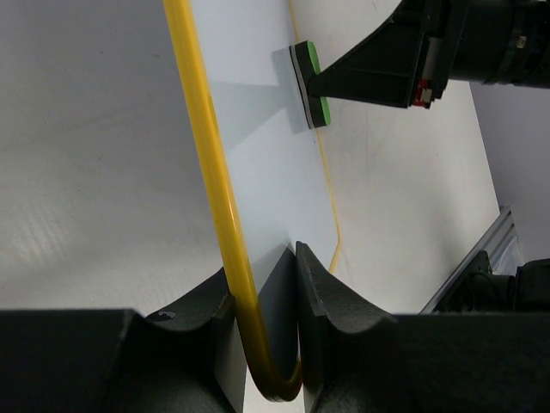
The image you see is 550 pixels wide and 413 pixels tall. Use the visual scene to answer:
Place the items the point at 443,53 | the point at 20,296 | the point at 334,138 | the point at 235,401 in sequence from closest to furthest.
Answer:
the point at 235,401 < the point at 20,296 < the point at 443,53 < the point at 334,138

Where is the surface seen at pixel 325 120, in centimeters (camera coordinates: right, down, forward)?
(4.2, -8.0, 29.8)

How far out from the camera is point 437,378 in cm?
3.0

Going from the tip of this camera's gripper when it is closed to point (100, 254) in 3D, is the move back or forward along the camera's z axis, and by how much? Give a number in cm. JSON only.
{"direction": "forward", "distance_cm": 6.7}

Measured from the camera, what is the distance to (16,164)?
7.63 inches

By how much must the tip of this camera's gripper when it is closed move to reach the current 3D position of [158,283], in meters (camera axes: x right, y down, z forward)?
(-0.082, 0.033, 0.087)

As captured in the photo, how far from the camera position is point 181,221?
0.252 metres

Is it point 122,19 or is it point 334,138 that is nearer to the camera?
point 122,19

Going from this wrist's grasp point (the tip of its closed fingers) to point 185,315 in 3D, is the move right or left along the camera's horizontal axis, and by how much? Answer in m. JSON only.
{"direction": "left", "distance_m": 0.019}

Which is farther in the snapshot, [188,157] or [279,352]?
[188,157]

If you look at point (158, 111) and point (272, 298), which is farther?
point (158, 111)

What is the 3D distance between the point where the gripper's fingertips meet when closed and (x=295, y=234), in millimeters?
14

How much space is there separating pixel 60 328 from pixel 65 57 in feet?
0.794

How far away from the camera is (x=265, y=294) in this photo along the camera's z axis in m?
0.101

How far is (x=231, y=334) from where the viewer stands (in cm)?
8.6

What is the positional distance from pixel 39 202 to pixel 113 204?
0.136 ft

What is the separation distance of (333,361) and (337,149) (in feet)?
1.086

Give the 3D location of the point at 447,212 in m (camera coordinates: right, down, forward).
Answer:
(0.273, 0.002, 0.540)

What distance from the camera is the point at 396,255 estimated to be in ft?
1.380

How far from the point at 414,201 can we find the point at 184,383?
453 millimetres

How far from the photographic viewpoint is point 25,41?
20.3 cm

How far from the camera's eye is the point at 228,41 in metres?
0.116

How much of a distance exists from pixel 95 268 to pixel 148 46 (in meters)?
0.164

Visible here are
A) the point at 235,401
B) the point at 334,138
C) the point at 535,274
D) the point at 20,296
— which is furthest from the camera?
the point at 535,274

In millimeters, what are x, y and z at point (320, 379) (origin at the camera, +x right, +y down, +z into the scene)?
(9, 34, 68)

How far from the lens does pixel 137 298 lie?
22.7 centimetres

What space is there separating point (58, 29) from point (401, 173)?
1.272ft
